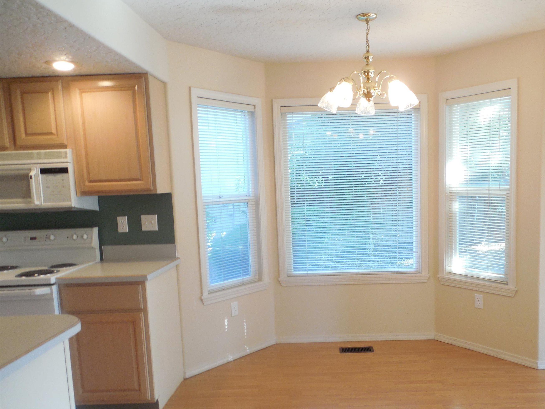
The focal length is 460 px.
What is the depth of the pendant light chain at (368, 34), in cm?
295.1
